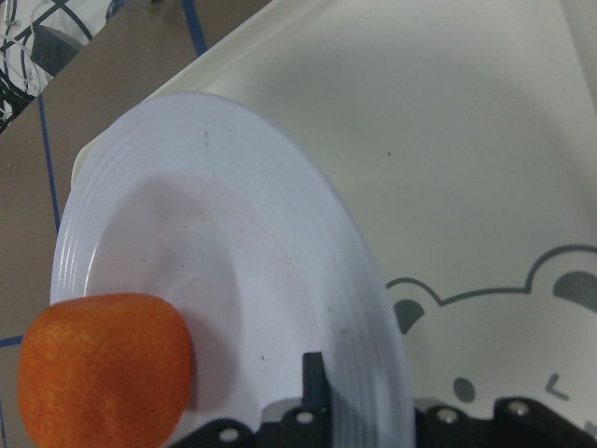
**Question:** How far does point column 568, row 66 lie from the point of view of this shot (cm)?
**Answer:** I'd say 16.0 centimeters.

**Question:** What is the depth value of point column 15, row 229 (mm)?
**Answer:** It's 489 millimeters away.

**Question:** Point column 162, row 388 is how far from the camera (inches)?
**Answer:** Looks like 7.0 inches.

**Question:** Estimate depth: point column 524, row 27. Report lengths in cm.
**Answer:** I'd say 16.9 centimeters.

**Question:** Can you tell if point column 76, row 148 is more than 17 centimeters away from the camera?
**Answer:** Yes.

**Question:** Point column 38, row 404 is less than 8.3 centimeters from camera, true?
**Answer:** No.

